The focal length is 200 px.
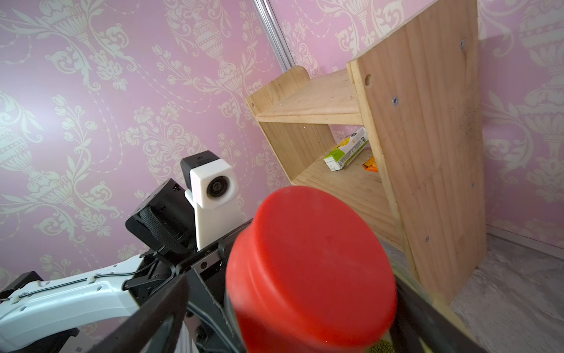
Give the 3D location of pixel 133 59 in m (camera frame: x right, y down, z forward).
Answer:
(-0.404, -0.287, 0.535)

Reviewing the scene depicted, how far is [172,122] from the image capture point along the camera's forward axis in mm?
605

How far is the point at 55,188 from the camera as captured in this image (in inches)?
20.17

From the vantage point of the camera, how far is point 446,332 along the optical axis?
0.062 metres

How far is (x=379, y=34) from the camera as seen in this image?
42.7 cm

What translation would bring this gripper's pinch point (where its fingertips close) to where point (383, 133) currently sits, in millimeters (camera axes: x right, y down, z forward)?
(109, -91, 119)

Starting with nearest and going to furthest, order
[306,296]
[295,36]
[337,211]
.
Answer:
[306,296] < [337,211] < [295,36]

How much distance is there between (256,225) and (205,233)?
13.3cm

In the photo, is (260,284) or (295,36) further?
(295,36)

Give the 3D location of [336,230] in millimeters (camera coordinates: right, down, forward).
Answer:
(23, 22, 83)

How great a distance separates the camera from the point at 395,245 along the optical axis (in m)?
0.319

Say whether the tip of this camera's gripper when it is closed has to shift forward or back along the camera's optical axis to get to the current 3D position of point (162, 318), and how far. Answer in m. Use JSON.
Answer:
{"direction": "back", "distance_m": 0.018}

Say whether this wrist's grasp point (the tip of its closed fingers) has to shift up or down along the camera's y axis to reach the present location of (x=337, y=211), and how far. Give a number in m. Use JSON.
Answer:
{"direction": "up", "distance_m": 0.034}

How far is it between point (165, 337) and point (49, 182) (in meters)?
0.695

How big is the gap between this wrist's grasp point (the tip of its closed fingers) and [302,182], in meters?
0.506

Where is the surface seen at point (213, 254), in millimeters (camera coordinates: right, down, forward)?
(-64, 70, 184)

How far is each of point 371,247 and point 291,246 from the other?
1.43 inches

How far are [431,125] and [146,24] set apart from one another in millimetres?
701

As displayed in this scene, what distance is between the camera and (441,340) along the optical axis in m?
0.061

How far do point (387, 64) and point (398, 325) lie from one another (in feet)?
0.671

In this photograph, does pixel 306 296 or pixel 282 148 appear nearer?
pixel 306 296

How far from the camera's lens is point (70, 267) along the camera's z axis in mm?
556

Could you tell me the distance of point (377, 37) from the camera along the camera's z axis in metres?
0.435

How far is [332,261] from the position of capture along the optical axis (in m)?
0.073

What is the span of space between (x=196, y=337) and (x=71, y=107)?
64.0 centimetres

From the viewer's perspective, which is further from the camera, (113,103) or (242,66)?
(242,66)

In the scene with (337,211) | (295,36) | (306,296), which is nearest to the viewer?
(306,296)
